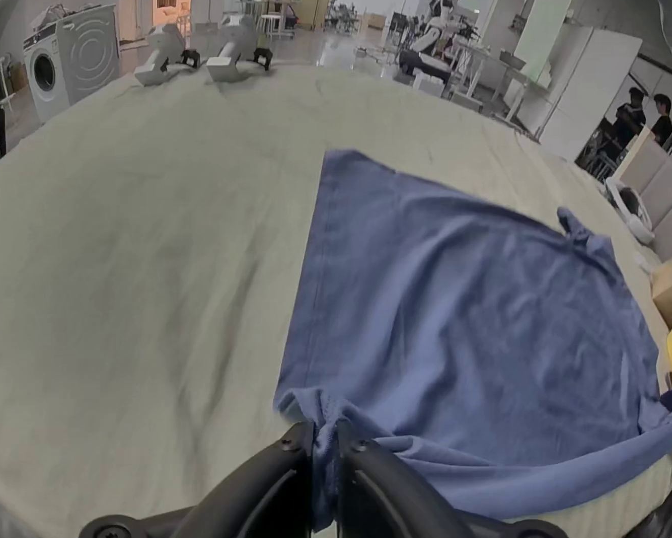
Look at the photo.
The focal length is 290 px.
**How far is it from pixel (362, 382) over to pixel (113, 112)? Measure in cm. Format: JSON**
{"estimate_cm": 71.7}

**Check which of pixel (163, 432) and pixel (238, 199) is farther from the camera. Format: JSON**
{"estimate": "pixel (238, 199)"}

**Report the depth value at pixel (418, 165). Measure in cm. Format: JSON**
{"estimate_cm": 45.3}

